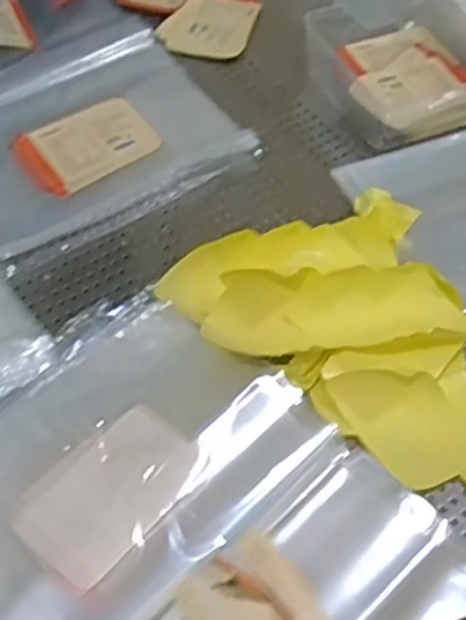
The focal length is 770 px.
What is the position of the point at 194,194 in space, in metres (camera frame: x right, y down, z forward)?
(-0.038, -0.118, 0.798)

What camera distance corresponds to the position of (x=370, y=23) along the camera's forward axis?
41.21 inches

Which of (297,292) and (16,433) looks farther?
(297,292)

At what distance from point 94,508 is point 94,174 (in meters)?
0.394

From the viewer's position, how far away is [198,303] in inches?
27.79

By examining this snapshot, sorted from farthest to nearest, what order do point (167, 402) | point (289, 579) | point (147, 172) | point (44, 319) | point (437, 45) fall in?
point (437, 45) → point (147, 172) → point (44, 319) → point (167, 402) → point (289, 579)

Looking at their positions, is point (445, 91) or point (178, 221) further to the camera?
point (445, 91)

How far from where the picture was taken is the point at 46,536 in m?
0.552

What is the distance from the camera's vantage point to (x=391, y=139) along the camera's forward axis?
0.854 metres

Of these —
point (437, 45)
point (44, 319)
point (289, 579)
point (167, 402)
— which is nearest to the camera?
point (289, 579)

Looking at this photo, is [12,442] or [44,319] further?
[44,319]

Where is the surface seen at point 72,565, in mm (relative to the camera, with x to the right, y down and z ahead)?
(-114, 181, 541)

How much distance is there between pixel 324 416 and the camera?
2.129 feet

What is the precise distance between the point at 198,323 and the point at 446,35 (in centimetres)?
51.1

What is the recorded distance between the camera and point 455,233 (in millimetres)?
767

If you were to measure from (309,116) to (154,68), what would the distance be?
7.61 inches

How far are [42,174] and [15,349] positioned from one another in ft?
0.734

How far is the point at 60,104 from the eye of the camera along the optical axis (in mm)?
892

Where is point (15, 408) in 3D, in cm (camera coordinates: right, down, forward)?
(-17.7, 8.1, 63.5)

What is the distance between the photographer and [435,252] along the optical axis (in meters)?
0.759

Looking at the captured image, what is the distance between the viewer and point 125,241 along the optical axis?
0.775 metres

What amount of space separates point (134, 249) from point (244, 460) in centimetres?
27.2

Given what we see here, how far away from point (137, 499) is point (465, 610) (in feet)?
0.833
